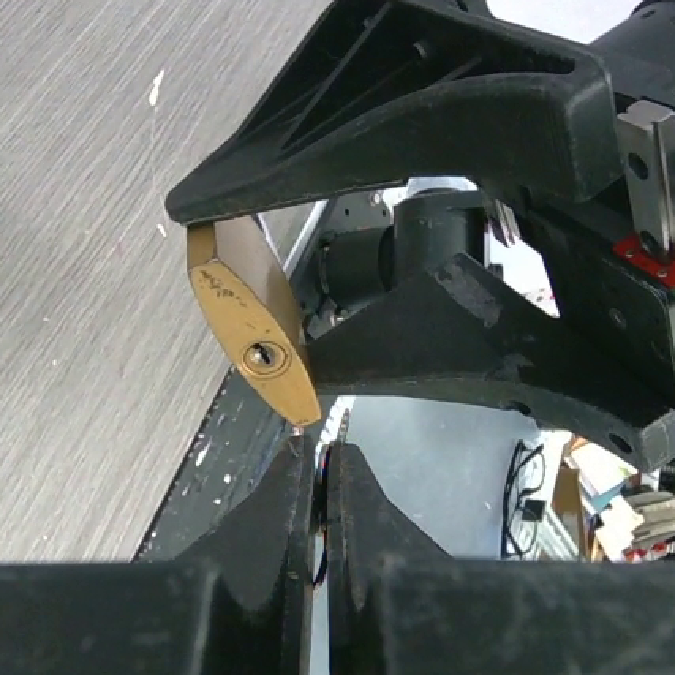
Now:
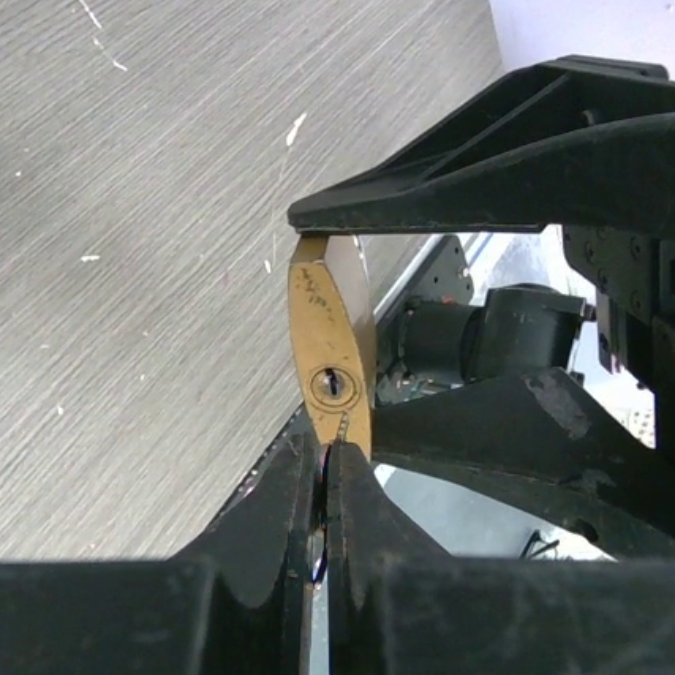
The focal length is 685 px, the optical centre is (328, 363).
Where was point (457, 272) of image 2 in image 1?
[369, 200]
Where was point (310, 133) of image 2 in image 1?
[173, 89]
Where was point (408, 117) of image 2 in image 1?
[277, 56]
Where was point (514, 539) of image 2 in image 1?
[498, 454]
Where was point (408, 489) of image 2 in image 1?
[371, 423]
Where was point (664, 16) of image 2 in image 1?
out of view
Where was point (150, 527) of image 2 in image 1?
[103, 508]
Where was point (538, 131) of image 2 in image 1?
moved
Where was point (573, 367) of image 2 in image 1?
[488, 259]
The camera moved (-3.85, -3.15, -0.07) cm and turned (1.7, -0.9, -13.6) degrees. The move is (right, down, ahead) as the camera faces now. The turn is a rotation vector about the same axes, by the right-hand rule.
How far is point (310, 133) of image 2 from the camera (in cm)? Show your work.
Same point in image 1: (173, 89)
Lens distortion: small
Corrected for the turn = (173, 89) rotated by (-1.7, 0.9, 13.6) degrees = (251, 86)
Shift in x = 251 - 310 = -59 px
Pixels from centre = 251 - 328 = -77 px
Depth = (focal length * move right - pixels from centre * move ahead) / shift = (685 * (-3.85) - (-77) * (-0.07)) / (-59) = (-2637.25 - 5.39) / (-59) = -2642.64 / (-59) = 44.8 cm
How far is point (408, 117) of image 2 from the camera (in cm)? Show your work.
Same point in image 1: (277, 56)
Lens distortion: small
Corrected for the turn = (277, 56) rotated by (-1.7, 0.9, 13.6) degrees = (359, 78)
Shift in x = 359 - 408 = -49 px
Pixels from centre = 359 - 328 = 31 px
Depth = (focal length * move right - pixels from centre * move ahead) / shift = (685 * (-3.85) - 31 * (-0.07)) / (-49) = (-2637.25 - (-2.17)) / (-49) = -2635.08 / (-49) = 53.8 cm
